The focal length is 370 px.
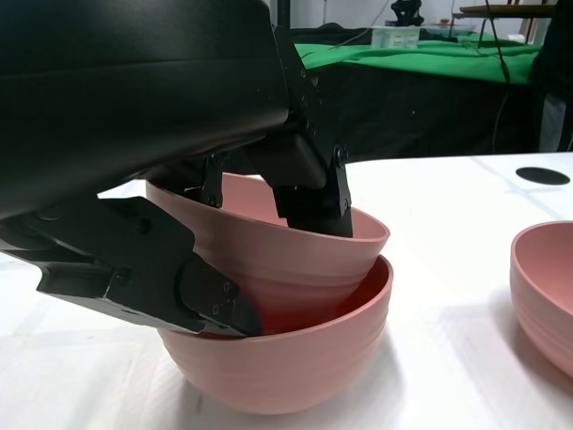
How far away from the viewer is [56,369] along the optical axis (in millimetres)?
217

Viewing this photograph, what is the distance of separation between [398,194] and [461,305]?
0.191 metres

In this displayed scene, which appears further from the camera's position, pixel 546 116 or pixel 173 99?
pixel 546 116

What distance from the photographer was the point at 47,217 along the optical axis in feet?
0.234

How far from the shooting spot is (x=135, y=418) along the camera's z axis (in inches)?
7.41

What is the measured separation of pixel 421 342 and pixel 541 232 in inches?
4.13

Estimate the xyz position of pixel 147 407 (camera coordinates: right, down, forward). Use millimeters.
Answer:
(-73, 101, 193)

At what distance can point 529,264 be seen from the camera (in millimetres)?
232

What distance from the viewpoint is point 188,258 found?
10.4 centimetres

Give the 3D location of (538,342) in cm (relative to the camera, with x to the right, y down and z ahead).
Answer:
(13.7, 7.0, 19.7)

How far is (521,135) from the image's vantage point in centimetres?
84.4

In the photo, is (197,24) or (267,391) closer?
(197,24)

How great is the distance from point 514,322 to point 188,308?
0.758ft

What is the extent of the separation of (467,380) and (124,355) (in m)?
0.200

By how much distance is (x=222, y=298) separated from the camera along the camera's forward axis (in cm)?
11.6

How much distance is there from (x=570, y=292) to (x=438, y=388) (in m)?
0.123

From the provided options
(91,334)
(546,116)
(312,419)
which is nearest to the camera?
(312,419)

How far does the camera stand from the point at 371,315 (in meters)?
0.153

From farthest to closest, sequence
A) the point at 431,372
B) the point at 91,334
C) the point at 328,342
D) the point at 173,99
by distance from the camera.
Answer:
the point at 91,334, the point at 431,372, the point at 328,342, the point at 173,99

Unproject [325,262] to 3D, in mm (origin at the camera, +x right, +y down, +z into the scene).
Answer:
(14, 17, 134)

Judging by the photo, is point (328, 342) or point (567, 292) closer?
point (328, 342)

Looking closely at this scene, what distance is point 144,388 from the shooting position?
204 mm

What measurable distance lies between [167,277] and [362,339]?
91 millimetres
